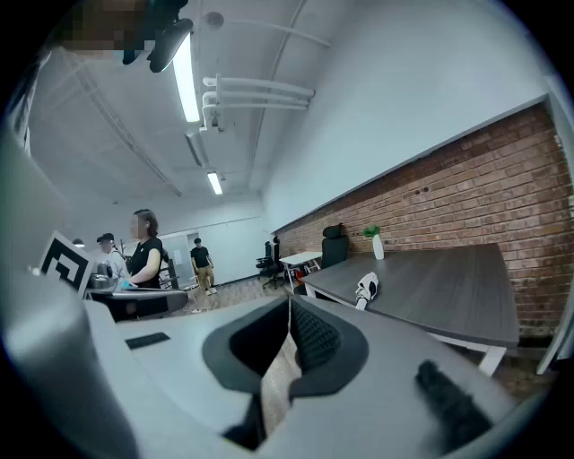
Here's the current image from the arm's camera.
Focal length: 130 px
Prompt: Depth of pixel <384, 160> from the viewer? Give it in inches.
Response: 34.1 in

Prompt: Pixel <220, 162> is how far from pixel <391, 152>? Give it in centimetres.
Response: 266.6 cm

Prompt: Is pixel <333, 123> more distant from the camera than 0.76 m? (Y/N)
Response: Y

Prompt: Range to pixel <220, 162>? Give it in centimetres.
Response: 227.7 cm

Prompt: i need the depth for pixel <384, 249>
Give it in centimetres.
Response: 115.8 cm

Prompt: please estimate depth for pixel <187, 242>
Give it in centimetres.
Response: 482.2 cm

